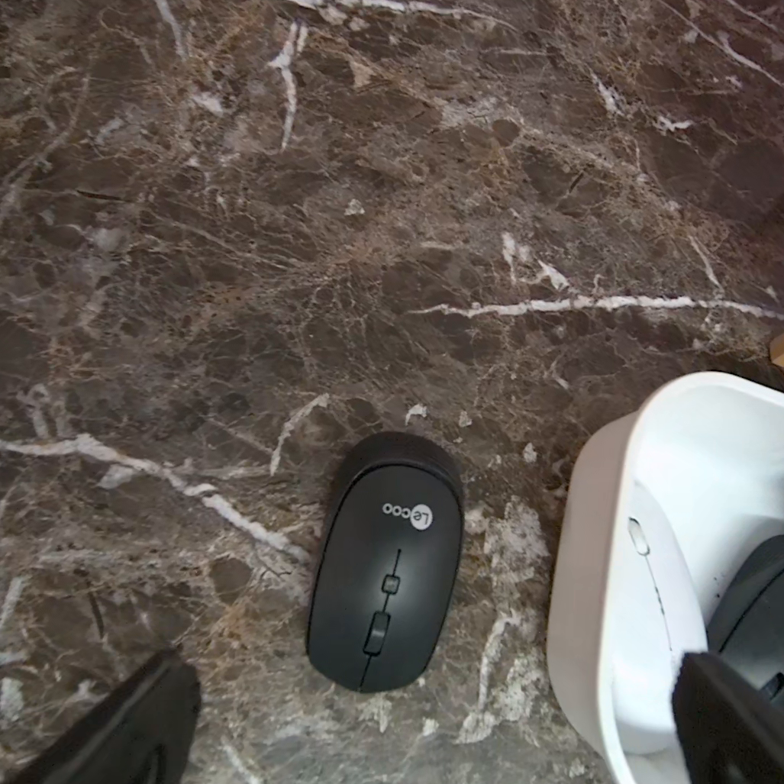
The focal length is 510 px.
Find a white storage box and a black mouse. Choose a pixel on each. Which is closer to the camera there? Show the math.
White storage box: pixel (724, 443), depth ≈ 27.1 cm
Black mouse: pixel (393, 520), depth ≈ 20.3 cm
Depths: 20.3 < 27.1
Closer to the camera: black mouse
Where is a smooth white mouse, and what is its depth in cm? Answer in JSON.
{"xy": [663, 628], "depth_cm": 21.9}
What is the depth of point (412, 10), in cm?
29.3
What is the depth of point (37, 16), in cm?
23.6
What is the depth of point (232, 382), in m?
0.227
